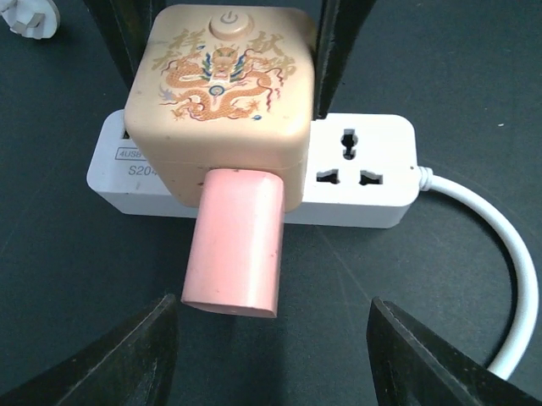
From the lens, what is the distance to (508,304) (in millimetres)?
153

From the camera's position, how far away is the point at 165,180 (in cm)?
11.9

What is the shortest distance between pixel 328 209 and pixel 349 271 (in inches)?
1.35

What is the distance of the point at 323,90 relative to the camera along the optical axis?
0.110m

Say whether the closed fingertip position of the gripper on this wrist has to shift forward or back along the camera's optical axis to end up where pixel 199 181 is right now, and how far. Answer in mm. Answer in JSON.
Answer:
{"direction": "forward", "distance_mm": 21}

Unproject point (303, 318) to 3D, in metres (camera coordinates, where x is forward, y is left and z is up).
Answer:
(0.158, -0.015, -0.054)

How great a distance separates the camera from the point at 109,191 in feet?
0.522

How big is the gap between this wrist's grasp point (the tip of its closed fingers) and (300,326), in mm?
67

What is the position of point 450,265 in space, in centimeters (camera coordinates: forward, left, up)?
(16.2, -8.8, -2.9)

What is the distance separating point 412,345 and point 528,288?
4.56 inches

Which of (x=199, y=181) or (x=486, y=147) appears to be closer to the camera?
(x=199, y=181)

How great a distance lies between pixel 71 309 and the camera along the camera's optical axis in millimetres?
168

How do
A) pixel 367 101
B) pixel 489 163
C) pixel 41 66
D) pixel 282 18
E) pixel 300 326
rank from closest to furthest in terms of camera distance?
pixel 282 18 → pixel 300 326 → pixel 489 163 → pixel 367 101 → pixel 41 66

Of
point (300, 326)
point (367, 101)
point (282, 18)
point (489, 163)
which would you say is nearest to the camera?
point (282, 18)

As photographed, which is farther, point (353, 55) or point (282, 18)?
point (353, 55)

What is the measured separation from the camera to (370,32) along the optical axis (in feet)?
0.730

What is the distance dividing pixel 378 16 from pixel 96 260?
0.779 feet

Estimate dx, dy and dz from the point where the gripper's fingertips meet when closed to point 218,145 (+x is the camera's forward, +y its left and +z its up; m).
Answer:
(0.002, 0.016, 0.051)

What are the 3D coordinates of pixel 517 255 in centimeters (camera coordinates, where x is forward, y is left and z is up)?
(15.7, -11.7, -2.4)

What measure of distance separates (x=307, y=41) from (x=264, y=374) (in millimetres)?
138

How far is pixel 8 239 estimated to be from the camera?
0.186 meters

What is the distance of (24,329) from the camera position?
16.6cm

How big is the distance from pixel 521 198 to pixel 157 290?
194 millimetres

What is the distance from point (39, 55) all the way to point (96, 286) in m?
0.184

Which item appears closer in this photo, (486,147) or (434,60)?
(486,147)

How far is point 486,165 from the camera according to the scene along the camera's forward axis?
0.591ft

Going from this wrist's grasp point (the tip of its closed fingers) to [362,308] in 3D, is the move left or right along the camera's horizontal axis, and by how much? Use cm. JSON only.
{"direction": "right", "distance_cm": 4.2}
